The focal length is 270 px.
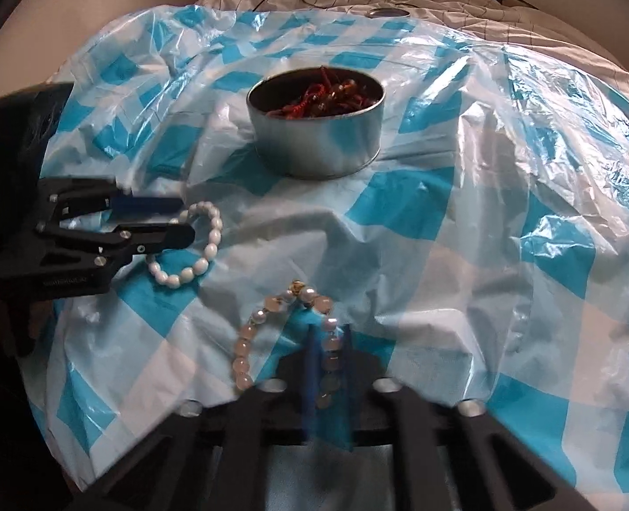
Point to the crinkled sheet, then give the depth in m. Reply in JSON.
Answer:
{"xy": [526, 245], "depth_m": 0.111}

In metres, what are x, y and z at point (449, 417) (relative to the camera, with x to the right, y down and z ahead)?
(0.039, 0.047, 0.062)

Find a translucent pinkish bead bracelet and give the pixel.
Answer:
(244,355)

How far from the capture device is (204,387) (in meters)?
0.12

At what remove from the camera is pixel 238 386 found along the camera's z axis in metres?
0.11

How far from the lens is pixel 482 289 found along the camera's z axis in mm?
114

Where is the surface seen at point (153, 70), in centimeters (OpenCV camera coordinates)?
(-27.8, -31.8, 32.1)

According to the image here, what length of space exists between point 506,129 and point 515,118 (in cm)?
3.9

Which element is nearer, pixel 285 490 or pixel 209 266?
pixel 285 490

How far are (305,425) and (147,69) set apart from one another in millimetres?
523

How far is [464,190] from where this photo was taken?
0.445 feet

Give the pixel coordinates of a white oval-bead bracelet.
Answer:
(215, 236)

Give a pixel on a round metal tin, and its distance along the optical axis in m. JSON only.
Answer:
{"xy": [315, 147], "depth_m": 0.160}

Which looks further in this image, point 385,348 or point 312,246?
point 312,246

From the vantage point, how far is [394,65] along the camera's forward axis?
26.0 cm

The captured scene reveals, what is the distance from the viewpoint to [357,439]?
6.2 centimetres

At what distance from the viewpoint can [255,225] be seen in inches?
6.22

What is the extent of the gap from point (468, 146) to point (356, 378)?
160mm

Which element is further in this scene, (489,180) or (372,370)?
(489,180)

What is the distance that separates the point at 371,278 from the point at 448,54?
36.4 centimetres

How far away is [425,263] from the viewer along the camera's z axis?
128 mm
